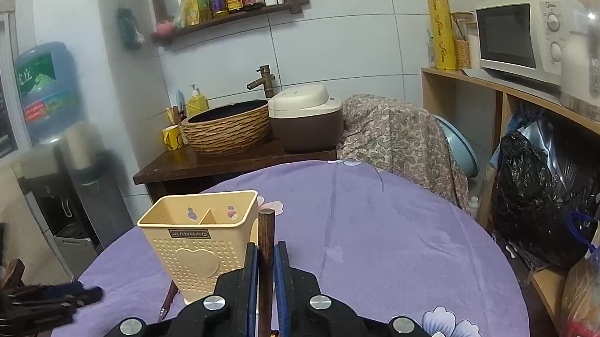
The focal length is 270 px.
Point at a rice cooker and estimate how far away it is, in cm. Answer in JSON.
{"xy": [304, 115], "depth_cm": 76.2}
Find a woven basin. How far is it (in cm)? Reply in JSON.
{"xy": [229, 129], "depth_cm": 89.8}
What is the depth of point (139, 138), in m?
1.067
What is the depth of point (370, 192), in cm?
53.1
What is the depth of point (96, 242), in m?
0.954
